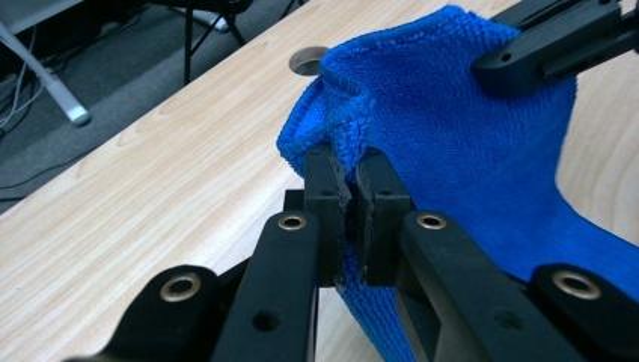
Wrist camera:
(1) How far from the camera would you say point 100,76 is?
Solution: 153.3 cm
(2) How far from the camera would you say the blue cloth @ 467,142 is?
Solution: 14.1 cm
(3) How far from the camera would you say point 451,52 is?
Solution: 11.3 cm
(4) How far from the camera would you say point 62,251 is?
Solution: 23.8 cm
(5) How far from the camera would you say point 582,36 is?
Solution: 10.1 cm
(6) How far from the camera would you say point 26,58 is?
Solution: 135.7 cm
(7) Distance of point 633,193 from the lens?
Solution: 21.4 cm
